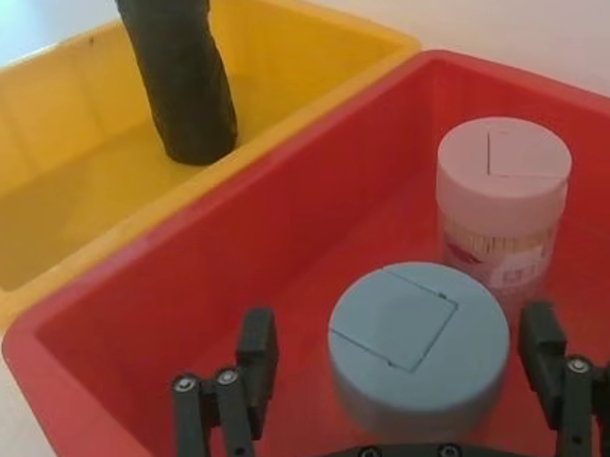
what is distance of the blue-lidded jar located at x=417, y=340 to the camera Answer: The blue-lidded jar located at x=417, y=340 lies at roughly 16 cm from the camera.
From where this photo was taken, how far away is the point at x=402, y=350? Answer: The camera is separated from the point at x=402, y=350 by 15 cm.
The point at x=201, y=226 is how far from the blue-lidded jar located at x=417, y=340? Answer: The direct distance between the blue-lidded jar located at x=417, y=340 and the point at x=201, y=226 works out to 11 cm.
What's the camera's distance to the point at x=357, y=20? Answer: Measured from the camera, the point at x=357, y=20 is 35 cm away.
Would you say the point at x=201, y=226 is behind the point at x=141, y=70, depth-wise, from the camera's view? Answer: nope
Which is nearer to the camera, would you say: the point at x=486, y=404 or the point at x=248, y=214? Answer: Between the point at x=486, y=404 and the point at x=248, y=214, the one closer to the camera is the point at x=486, y=404.
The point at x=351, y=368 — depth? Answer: Relative to the camera, the point at x=351, y=368 sits at a depth of 15 cm.
